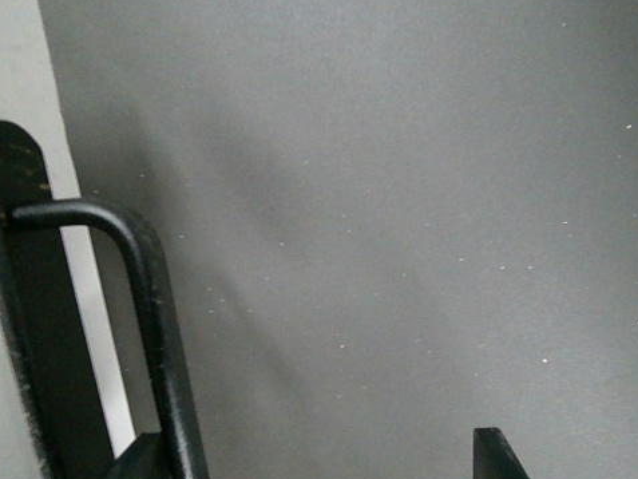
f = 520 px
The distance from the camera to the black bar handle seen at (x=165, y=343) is 14cm.
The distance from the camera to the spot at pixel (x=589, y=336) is 28cm.
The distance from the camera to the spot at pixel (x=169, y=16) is 27cm.
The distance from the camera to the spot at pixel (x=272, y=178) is 28cm.
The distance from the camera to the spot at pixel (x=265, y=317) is 29cm.
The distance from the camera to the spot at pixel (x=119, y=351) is 30cm.
